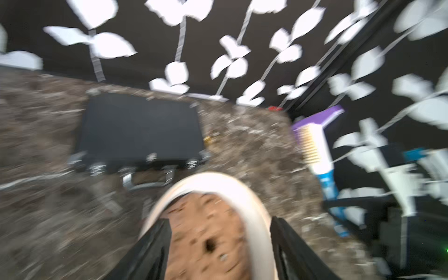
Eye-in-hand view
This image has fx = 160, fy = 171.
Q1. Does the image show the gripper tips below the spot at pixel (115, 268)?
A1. nope

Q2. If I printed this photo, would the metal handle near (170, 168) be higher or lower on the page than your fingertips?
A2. higher

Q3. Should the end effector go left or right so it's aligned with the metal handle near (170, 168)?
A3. left

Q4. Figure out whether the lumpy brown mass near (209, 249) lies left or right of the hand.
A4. left

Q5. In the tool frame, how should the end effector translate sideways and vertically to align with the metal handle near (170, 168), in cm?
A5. left by 13.1; down by 17.2

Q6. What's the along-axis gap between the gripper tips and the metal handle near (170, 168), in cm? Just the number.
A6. 27.3

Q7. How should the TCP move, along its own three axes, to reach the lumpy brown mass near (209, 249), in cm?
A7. left by 1.7; down by 17.5; forward by 8.4

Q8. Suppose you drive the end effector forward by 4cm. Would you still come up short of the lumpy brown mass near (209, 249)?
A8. yep

